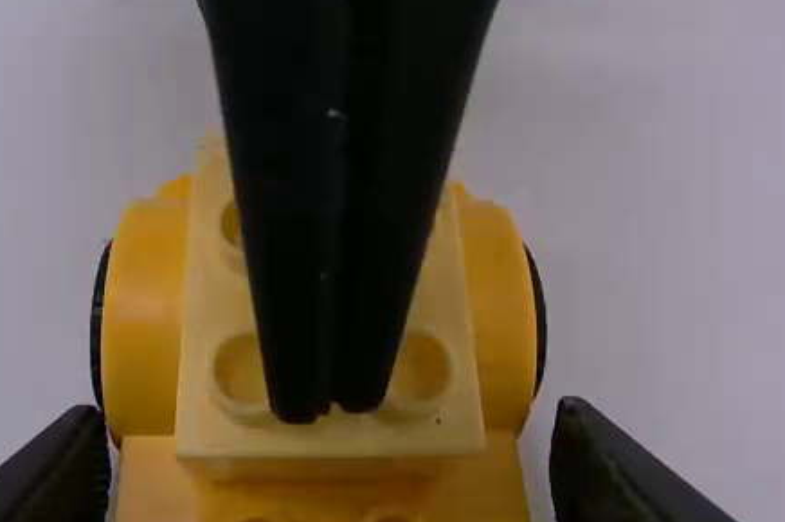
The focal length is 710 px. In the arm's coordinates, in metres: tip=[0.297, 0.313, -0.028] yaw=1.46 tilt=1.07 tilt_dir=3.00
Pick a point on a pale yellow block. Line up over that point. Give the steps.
Pale yellow block: at (330, 443)
Where the gripper would land: (327, 447)
Error right in the image ~ -0.001 m
Error up in the image ~ -0.006 m
Image right, in the arm's axes = (cos(yaw), sin(yaw)) = (cos(1.46), sin(1.46)) = (0.111, 0.994)
Image up, in the arm's axes = (-sin(yaw), cos(yaw)) = (-0.994, 0.111)
Move = error right * image right + error up * image up = -0.001 * (0.111, 0.994) + (-0.006) * (-0.994, 0.111) = (0.006, -0.002) m
New position = tip + move = (0.297, 0.313) + (0.006, -0.002) = (0.303, 0.311) m
Distance to move = sqrt(0.006**2 + (-0.002)**2) = 0.006 m
Lined up before the move (within 0.02 m)? 0.006 < 0.02, so yes
